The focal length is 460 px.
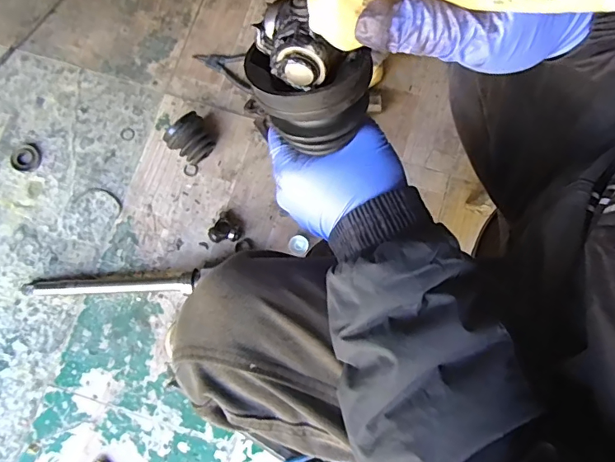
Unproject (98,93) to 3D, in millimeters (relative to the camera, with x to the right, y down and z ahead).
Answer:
(-447, -294, 990)

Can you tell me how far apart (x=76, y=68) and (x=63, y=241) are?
1.274ft

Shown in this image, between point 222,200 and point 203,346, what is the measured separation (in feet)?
1.993

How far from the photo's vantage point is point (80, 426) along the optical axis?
83.8 centimetres

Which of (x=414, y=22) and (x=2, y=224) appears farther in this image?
(x=2, y=224)

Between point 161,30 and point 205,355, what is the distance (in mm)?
888

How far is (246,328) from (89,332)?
66.4cm

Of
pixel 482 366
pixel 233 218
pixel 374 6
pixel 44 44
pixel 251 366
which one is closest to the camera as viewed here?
pixel 374 6

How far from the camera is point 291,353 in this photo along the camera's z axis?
1.095 ft

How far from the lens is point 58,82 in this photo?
1.001m

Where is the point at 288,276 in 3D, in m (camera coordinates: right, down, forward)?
(-0.014, 0.036, 0.360)

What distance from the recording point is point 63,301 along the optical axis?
2.916ft

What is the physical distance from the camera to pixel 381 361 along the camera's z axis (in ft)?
0.926

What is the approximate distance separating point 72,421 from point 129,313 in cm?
21.2

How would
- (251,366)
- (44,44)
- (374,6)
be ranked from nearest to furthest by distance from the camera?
1. (374,6)
2. (251,366)
3. (44,44)

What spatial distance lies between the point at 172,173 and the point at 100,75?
0.960ft

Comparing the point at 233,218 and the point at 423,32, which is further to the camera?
the point at 233,218

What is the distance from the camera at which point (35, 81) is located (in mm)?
1002

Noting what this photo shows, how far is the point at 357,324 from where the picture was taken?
0.290 metres

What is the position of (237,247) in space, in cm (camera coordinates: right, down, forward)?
(-13.5, 3.3, 89.7)

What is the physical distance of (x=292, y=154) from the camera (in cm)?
33.7

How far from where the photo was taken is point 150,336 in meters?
0.868

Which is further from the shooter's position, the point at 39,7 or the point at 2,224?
the point at 39,7
